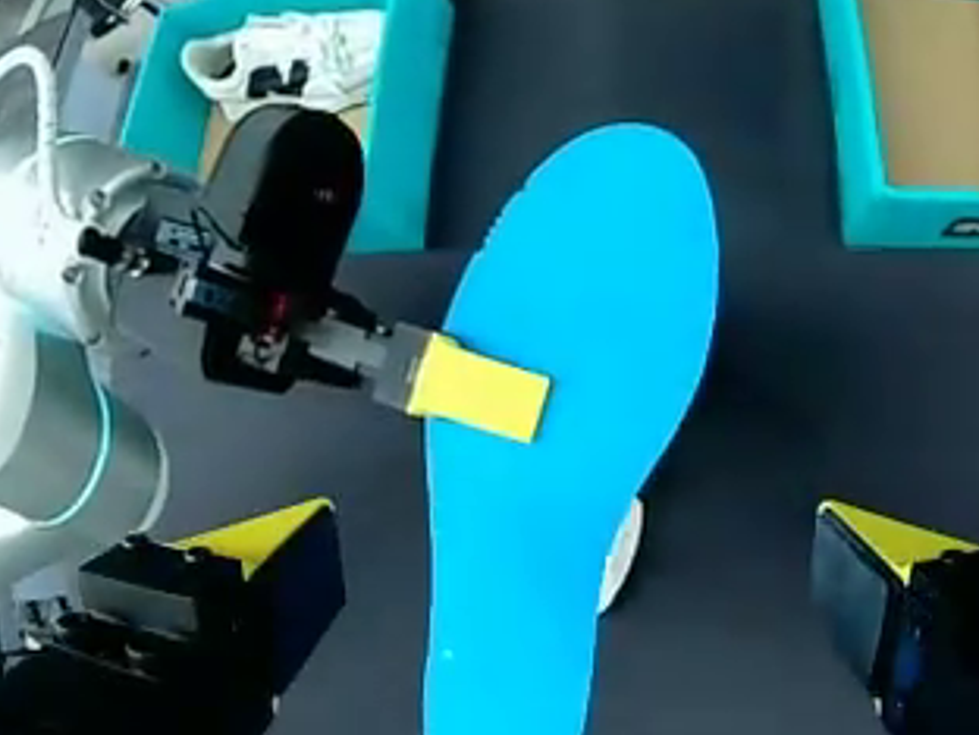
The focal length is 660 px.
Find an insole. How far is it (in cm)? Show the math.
Location: (588, 287)
Endpoints: (435, 420), (641, 488)
Apparent size = √((641 − 435)² + (488 − 420)²) = 217 px
Real size ≈ 7.1 cm
Distance = focal length × real size / apparent size = 660 × 7.1 / 217 = 21.6 cm
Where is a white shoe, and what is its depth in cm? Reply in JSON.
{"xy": [318, 58], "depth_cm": 65.7}
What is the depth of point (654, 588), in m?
0.545
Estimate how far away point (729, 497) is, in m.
0.550
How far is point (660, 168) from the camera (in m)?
0.229
